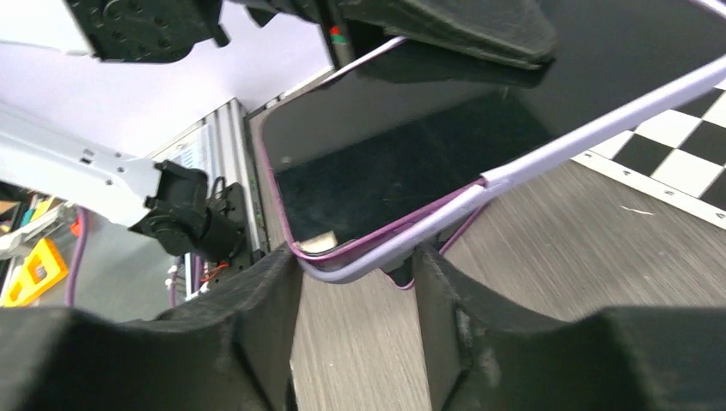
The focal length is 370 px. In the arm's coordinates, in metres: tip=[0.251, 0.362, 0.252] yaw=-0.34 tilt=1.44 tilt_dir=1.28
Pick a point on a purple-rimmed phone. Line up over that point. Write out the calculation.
Purple-rimmed phone: pixel (430, 128)
Spot straight below the gripper: (357, 248)
Error right in the image ~ 0.041 m
Error up in the image ~ 0.018 m
Image right, in the arm's axes = (cos(yaw), sin(yaw)) = (cos(-0.34), sin(-0.34)) = (0.943, -0.333)
Image up, in the arm's axes = (-sin(yaw), cos(yaw)) = (0.333, 0.943)
Move = error right * image right + error up * image up = 0.041 * (0.943, -0.333) + 0.018 * (0.333, 0.943) = (0.045, 0.003) m
Goal = tip + move = (0.251, 0.362) + (0.045, 0.003) = (0.296, 0.365) m
Length of the move = sqrt(0.045**2 + 0.003**2) = 0.045 m
Already lined up (within 0.02 m)? 0.045 >= 0.02, so no
